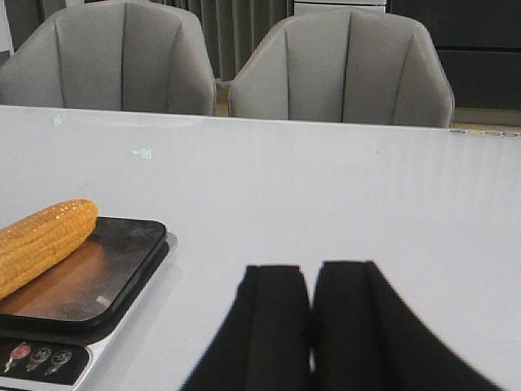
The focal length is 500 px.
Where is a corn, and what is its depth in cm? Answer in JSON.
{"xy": [15, 254], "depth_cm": 36.2}
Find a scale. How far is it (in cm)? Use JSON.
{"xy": [42, 339], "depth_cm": 34.6}
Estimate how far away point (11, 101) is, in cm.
112.2
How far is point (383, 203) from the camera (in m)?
0.601
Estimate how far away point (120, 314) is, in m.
0.368
